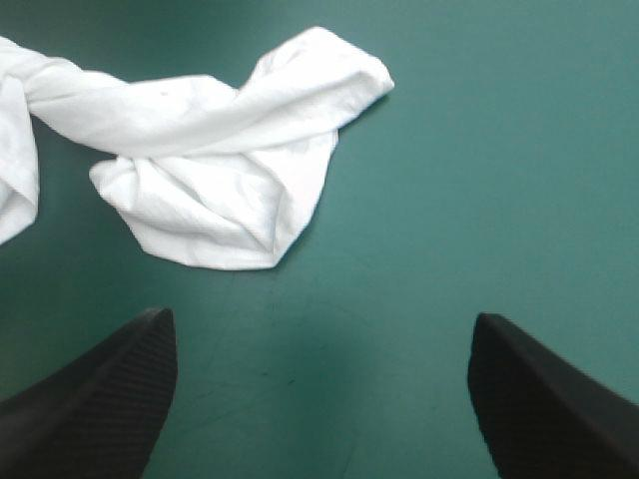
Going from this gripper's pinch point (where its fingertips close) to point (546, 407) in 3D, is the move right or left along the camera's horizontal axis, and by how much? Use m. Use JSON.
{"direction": "right", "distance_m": 0.038}

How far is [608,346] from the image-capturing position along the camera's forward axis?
1.173ft

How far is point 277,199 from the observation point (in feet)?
1.22

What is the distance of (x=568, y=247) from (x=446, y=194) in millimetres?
98

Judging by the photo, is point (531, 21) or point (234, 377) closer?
point (234, 377)

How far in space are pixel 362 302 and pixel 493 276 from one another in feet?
0.33

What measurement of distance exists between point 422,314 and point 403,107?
0.16 m

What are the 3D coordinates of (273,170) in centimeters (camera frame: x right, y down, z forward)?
(-3.5, -3.5, 37.2)

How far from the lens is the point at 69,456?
7.4cm

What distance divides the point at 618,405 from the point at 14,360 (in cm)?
37.9

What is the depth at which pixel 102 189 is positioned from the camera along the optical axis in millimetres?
366

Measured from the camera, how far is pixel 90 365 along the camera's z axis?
90 mm

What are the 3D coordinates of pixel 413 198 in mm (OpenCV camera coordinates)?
(73, -14, 380)

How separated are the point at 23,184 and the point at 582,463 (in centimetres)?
39.9

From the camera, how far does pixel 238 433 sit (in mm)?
340

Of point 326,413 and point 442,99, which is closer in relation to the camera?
point 326,413

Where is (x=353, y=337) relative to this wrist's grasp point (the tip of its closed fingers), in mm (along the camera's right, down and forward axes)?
(24, 56, 234)

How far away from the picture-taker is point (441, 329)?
359 mm

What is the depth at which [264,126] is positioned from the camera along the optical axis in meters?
0.38

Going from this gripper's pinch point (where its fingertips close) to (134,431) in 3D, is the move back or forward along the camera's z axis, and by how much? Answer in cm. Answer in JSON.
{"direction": "back", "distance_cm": 2.3}

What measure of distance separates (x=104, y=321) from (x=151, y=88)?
17.5 centimetres

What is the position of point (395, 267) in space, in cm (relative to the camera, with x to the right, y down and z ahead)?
(5.8, 3.9, 36.8)

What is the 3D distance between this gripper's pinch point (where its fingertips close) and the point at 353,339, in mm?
242

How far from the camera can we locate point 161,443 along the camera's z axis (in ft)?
1.11
